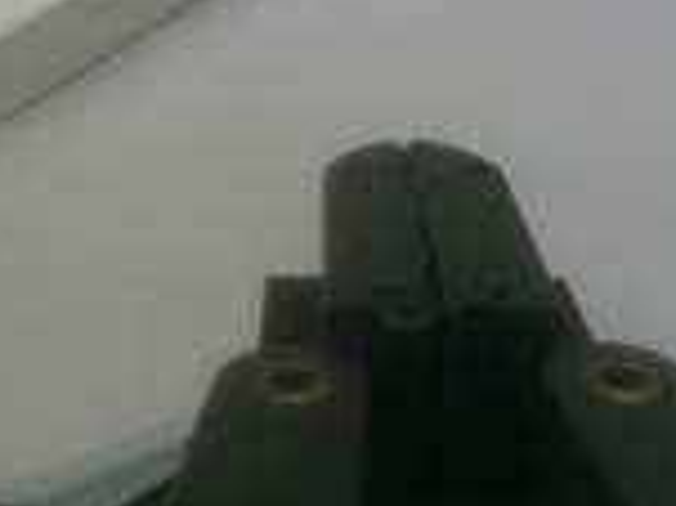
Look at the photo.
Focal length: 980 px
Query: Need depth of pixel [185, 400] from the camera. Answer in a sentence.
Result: The distance between the lens and pixel [185, 400] is 216 mm.
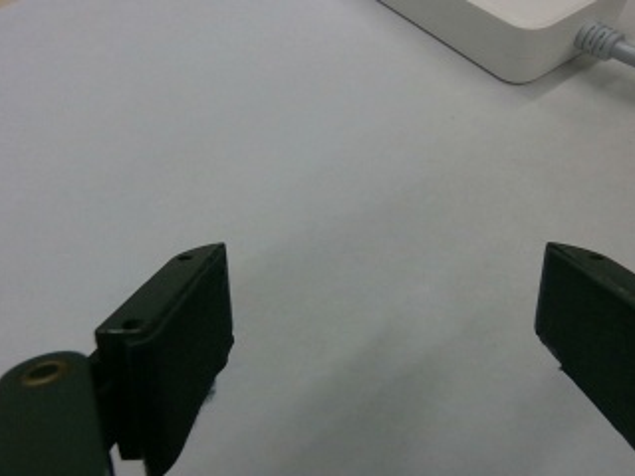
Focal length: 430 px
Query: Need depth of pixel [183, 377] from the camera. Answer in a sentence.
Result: The distance between the lens and pixel [183, 377] is 75 mm.
